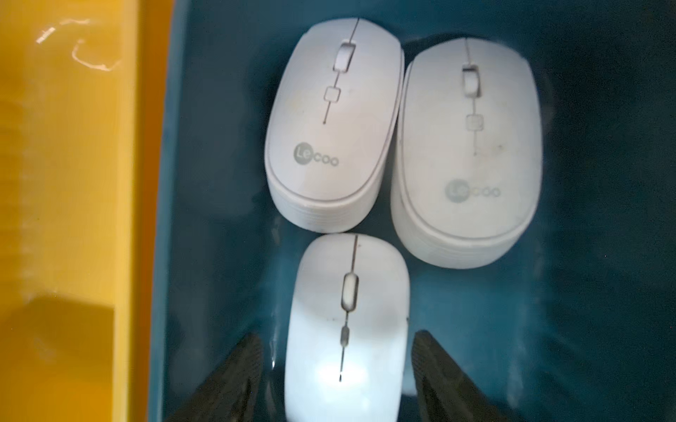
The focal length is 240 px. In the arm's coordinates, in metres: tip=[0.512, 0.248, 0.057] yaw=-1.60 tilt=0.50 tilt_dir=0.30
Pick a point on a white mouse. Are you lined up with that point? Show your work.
White mouse: at (348, 324)
Where the gripper would land: (342, 330)
Gap right in the image ≈ 0.003 m
Gap up in the image ≈ 0.002 m
Image right, in the arm's axes = (cos(yaw), sin(yaw)) = (cos(-1.60), sin(-1.60)) = (-0.029, -1.000)
Image up, in the arm's axes = (-sin(yaw), cos(yaw)) = (1.000, -0.029)
Move = gap right * image right + gap up * image up = 0.003 * (-0.029, -1.000) + 0.002 * (1.000, -0.029) = (0.002, -0.003) m
Goal = tip + move = (0.512, 0.248) + (0.002, -0.003) = (0.514, 0.245) m
Length of the move = sqrt(0.002^2 + (-0.003)^2) = 0.004 m
Lined up (within 0.02 m)? 0.004 < 0.02, so yes
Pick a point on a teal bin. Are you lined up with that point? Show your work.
Teal bin: at (555, 324)
Where the gripper would land: (342, 330)
Gap right in the image ≈ 0.095 m
Gap up in the image ≈ 0.003 m
Image right, in the arm's axes = (cos(yaw), sin(yaw)) = (cos(-1.60), sin(-1.60)) = (-0.029, -1.000)
Image up, in the arm's axes = (-sin(yaw), cos(yaw)) = (1.000, -0.029)
Move = gap right * image right + gap up * image up = 0.095 * (-0.029, -1.000) + 0.003 * (1.000, -0.029) = (0.000, -0.095) m
Goal = tip + move = (0.512, 0.248) + (0.000, -0.095) = (0.512, 0.153) m
Length of the move = sqrt(0.000^2 + (-0.095)^2) = 0.095 m
Lined up (within 0.02 m)? 0.095 >= 0.02, so no
